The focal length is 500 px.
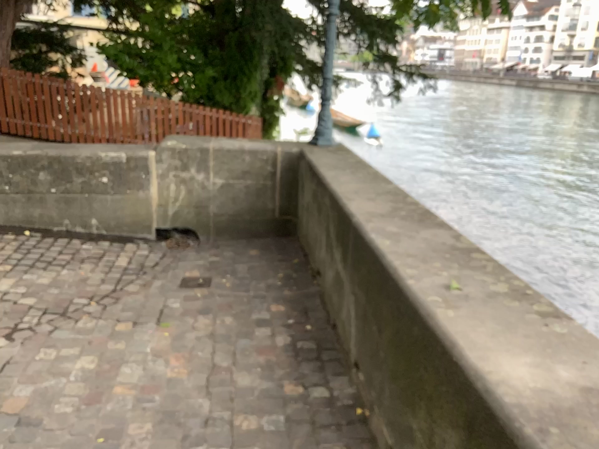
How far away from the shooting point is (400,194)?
292 centimetres

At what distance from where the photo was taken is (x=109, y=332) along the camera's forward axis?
8.88ft

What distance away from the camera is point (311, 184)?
3.57 meters

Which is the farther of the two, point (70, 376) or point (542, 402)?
point (70, 376)

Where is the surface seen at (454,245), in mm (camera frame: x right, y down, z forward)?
(650, 85, 2053)

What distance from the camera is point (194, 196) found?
4246mm

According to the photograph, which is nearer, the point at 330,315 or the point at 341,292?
the point at 341,292

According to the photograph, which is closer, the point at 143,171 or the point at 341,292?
the point at 341,292

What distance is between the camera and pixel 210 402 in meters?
2.15

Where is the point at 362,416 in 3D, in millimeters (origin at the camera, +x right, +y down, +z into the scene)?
(283, 796, 2090)

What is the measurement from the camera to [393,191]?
2.97m

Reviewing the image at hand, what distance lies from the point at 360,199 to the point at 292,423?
3.92ft

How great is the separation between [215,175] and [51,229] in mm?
1414

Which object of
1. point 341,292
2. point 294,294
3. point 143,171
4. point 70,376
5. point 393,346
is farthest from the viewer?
point 143,171

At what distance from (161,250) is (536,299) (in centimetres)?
305

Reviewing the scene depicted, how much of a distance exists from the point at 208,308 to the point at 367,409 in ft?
4.11

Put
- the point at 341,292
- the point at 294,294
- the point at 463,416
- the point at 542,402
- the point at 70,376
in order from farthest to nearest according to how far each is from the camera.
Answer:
the point at 294,294 → the point at 341,292 → the point at 70,376 → the point at 463,416 → the point at 542,402

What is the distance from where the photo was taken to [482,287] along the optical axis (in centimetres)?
167

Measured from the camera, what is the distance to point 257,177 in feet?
14.0

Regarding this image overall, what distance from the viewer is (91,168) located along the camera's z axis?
4.06 m

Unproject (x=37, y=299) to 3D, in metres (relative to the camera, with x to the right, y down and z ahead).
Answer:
(-1.54, 0.45, 3.02)

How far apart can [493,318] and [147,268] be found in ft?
8.90

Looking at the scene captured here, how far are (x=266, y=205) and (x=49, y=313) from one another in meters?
2.00
